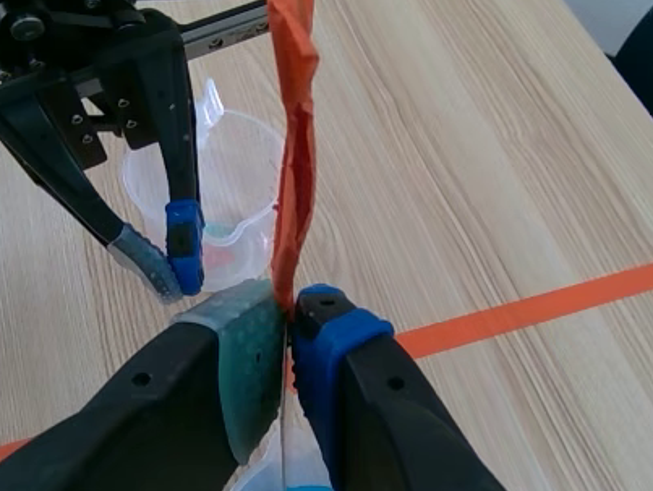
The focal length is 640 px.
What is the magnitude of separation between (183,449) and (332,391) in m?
0.024

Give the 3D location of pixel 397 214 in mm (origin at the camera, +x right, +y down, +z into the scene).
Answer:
(52, -22, 462)

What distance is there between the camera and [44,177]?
212 mm

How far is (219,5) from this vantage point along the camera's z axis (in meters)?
0.567

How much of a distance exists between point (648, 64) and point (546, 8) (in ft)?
0.530

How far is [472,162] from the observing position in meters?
0.495

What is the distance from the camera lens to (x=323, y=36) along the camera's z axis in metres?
0.557

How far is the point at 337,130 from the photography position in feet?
1.643

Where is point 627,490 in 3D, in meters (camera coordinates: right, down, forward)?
(0.183, 0.148, 0.366)

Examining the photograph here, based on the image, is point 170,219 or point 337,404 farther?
point 170,219

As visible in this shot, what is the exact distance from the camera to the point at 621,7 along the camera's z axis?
93.1 centimetres

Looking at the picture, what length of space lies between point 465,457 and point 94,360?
1.161 feet

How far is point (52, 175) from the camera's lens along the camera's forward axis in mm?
212

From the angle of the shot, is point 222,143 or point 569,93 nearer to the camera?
point 222,143

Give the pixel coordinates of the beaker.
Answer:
(226, 166)

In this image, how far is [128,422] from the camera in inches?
3.02

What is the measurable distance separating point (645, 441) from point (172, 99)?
34.6 centimetres

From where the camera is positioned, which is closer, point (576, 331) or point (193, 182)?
point (193, 182)
